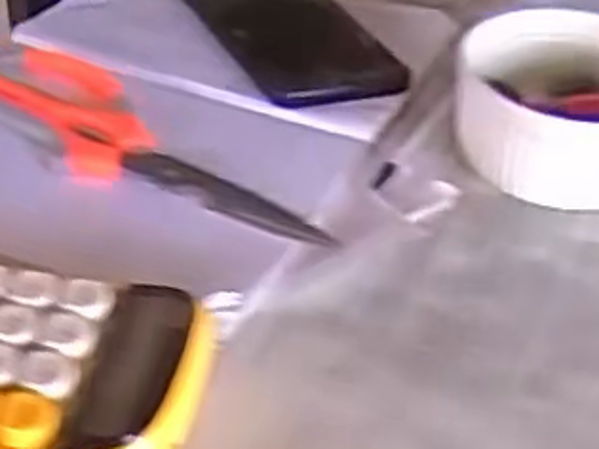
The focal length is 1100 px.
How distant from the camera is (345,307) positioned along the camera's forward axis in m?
0.428

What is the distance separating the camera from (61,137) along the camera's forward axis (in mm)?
482

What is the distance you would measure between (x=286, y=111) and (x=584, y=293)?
168 millimetres

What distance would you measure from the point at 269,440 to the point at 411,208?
138 mm

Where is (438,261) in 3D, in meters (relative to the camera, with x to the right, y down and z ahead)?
(0.057, 0.015, 0.447)

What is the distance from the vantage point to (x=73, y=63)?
0.538 m

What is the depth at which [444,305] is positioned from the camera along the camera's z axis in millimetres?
428

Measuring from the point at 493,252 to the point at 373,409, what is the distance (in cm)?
10.3

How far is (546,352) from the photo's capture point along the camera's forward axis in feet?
1.376

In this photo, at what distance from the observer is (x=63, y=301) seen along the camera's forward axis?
0.387 m

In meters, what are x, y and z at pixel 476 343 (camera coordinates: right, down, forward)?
(0.067, 0.045, 0.419)

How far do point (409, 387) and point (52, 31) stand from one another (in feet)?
0.901

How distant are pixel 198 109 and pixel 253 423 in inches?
7.62

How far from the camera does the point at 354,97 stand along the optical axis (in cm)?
53.2

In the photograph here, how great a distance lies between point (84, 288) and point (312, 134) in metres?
0.159

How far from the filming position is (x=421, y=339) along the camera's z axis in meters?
0.414

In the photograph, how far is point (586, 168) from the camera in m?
0.474

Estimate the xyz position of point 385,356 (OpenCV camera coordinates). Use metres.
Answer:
(0.032, 0.049, 0.406)
